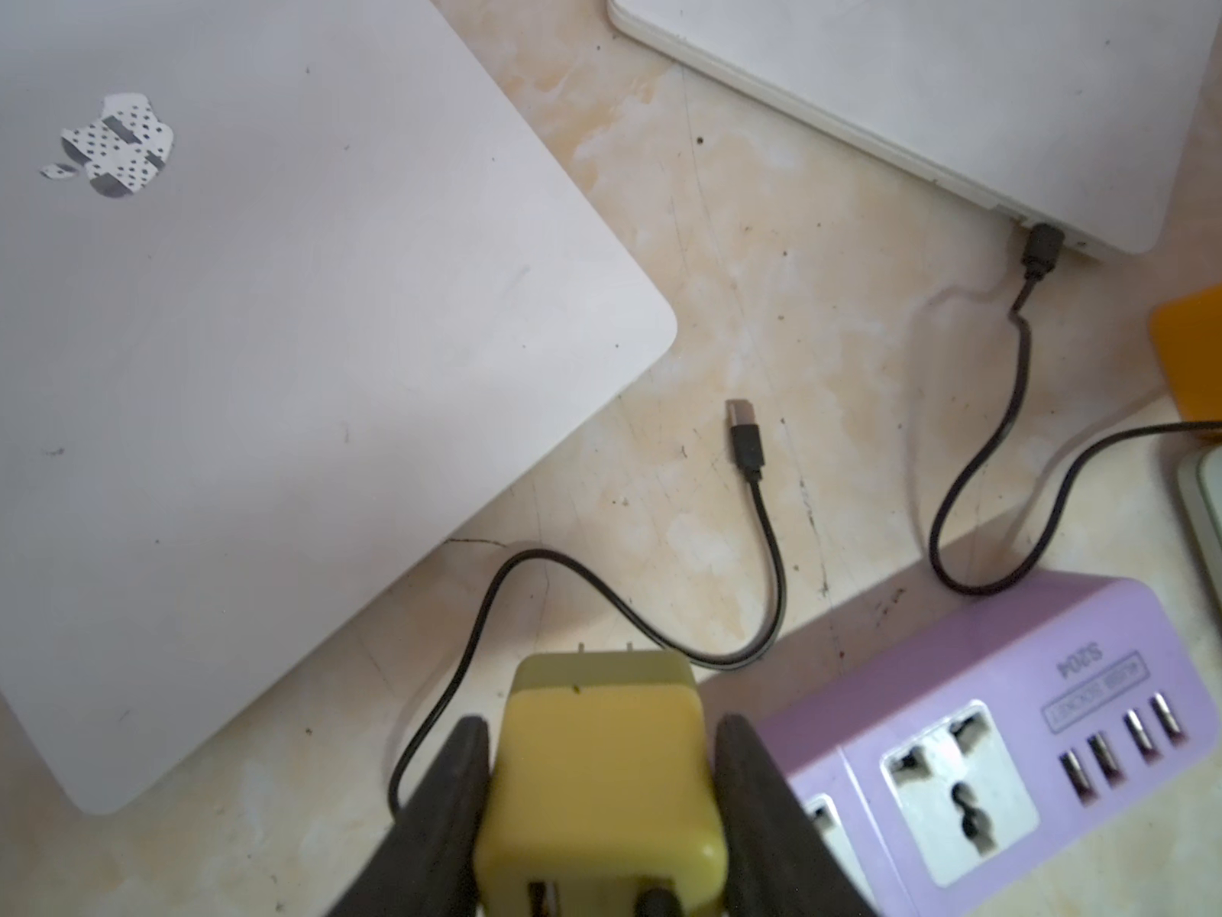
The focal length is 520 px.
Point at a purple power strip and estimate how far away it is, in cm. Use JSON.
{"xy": [1067, 654], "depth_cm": 14.3}
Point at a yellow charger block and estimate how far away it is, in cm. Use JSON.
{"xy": [599, 826], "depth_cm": 8.1}
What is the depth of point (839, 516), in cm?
17.5
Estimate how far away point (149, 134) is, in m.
0.16
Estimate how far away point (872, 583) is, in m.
0.17
